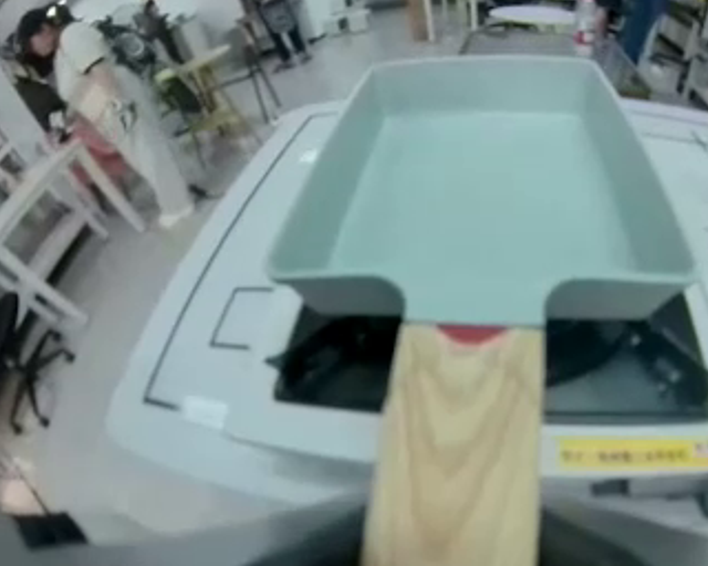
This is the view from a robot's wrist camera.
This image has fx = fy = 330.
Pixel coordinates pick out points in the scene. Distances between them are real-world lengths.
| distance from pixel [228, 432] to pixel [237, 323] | 170 millimeters. |
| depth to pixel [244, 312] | 333 millimeters. |
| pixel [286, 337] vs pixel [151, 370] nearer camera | Pixel [286, 337]. |
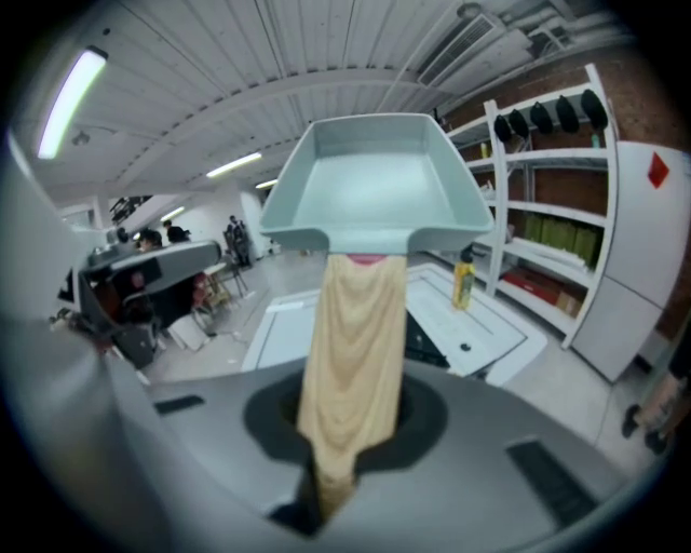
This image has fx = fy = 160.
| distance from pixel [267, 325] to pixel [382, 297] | 593 millimeters. |
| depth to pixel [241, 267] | 4523 millimeters. |
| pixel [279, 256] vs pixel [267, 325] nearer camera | Pixel [267, 325]. |
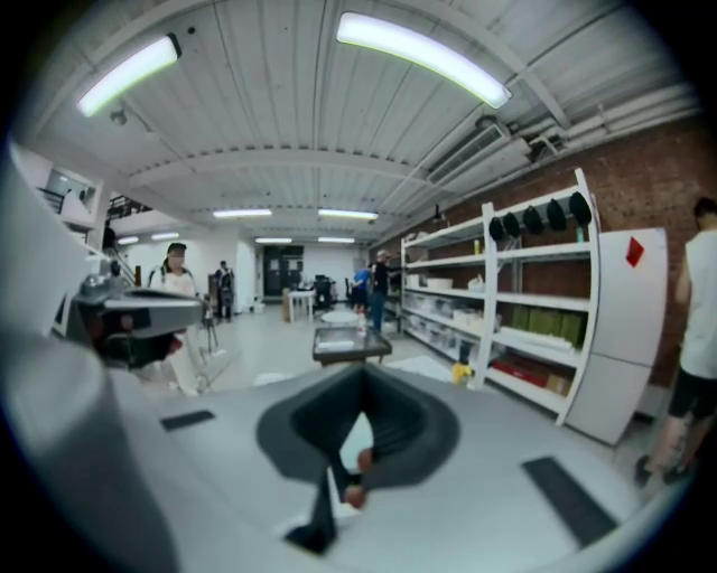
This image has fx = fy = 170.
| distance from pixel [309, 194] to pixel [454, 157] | 2657 millimeters. |
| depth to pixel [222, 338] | 2641 millimeters. |
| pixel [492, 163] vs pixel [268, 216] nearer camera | Pixel [492, 163]. |
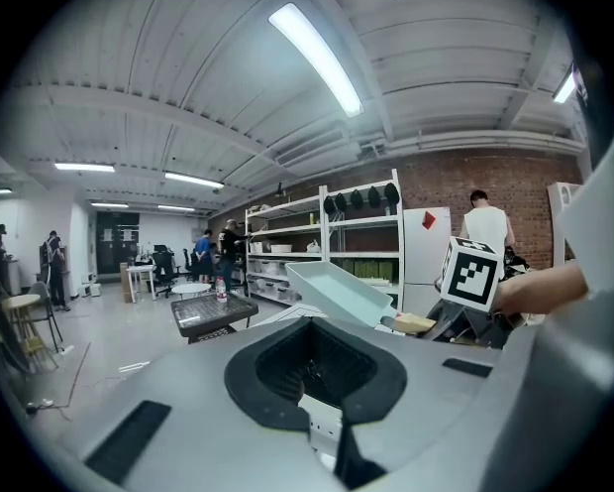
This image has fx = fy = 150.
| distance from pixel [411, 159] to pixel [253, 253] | 3258 millimeters. |
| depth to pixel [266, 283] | 2732 millimeters. |
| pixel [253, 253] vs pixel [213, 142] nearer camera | Pixel [213, 142]. |
